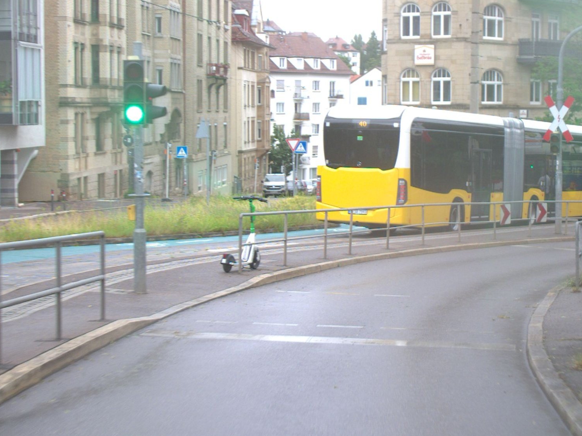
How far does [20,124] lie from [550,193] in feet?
74.4

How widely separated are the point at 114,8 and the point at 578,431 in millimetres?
61730

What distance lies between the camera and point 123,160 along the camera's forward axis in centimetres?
7207

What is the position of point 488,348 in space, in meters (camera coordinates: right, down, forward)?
(1.81, 1.19, 12.34)

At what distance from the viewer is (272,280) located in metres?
19.5

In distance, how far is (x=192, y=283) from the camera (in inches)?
723

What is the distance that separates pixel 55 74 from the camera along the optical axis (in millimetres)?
59876

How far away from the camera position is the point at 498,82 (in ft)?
227

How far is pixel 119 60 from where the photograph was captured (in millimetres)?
67736

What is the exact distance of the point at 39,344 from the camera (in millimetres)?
11125

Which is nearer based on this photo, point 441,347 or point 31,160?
point 441,347

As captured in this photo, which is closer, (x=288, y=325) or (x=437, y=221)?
(x=288, y=325)

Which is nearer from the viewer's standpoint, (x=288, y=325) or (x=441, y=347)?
(x=441, y=347)

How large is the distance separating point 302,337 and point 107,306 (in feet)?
10.8

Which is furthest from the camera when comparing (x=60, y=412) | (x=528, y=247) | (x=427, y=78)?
(x=427, y=78)

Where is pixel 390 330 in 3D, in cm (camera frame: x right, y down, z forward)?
(103, 116, 1387)

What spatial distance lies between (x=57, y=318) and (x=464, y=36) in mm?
55629

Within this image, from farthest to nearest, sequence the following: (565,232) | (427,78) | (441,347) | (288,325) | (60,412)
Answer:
(427,78) → (565,232) → (288,325) → (441,347) → (60,412)

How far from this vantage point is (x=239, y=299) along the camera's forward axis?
1729cm

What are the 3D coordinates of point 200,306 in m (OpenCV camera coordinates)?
(-1.10, 1.08, 16.20)

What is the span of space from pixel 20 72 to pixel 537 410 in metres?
49.6

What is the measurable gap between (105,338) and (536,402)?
4373mm

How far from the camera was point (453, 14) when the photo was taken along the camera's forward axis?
221 feet
